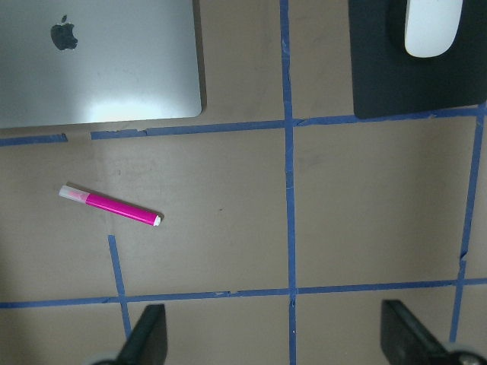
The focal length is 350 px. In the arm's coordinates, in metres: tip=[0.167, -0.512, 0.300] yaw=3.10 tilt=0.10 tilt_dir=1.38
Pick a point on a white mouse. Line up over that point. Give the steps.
White mouse: pixel (431, 19)
Going straight down, the gripper lands at: (258, 177)
Error right in the image ~ 0.195 m
Error up in the image ~ 0.182 m
Image right, in the arm's axes = (cos(yaw), sin(yaw)) = (cos(3.10), sin(3.10)) = (-0.999, 0.042)
Image up, in the arm's axes = (-sin(yaw), cos(yaw)) = (-0.042, -0.999)
Move = error right * image right + error up * image up = 0.195 * (-0.999, 0.042) + 0.182 * (-0.042, -0.999) = (-0.202, -0.174) m
Goal = tip + move = (0.167, -0.512) + (-0.202, -0.174) = (-0.035, -0.686) m
Distance to move = sqrt((-0.202)**2 + (-0.174)**2) = 0.267 m
Already lined up (within 0.02 m)? 0.267 >= 0.02, so no
